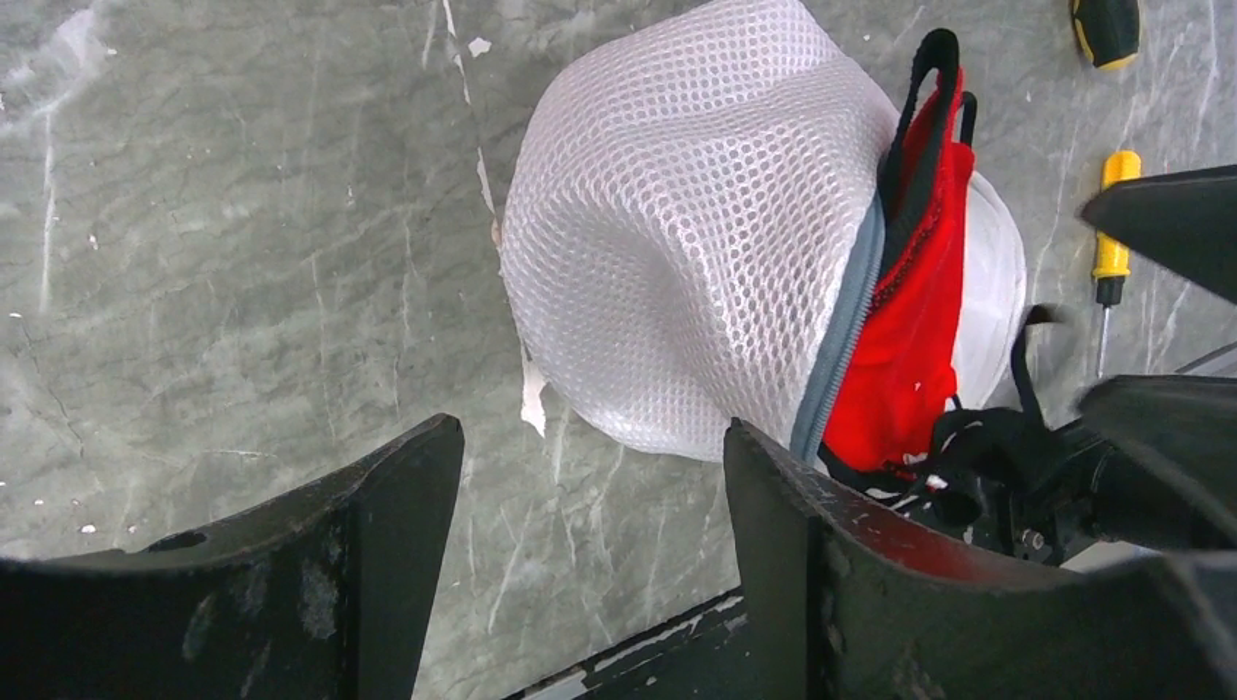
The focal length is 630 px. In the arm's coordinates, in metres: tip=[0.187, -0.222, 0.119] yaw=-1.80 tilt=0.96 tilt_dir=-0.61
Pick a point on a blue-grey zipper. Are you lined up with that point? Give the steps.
Blue-grey zipper: at (861, 273)
Going straight down, the gripper lands at: (474, 392)
Error right in the image ≈ 0.056 m
Error up in the image ≈ 0.038 m
Image right, in the arm's axes = (cos(yaw), sin(yaw)) = (cos(-1.80), sin(-1.80)) = (-0.227, -0.974)
Image up, in the arm's axes = (-sin(yaw), cos(yaw)) = (0.974, -0.227)
Move = error right * image right + error up * image up = 0.056 * (-0.227, -0.974) + 0.038 * (0.974, -0.227) = (0.024, -0.063) m
Target = tip + move = (0.187, -0.222) + (0.024, -0.063) = (0.211, -0.285) m
Distance to move = sqrt(0.024^2 + (-0.063)^2) = 0.067 m
Lined up (within 0.02 m)? 0.067 >= 0.02, so no
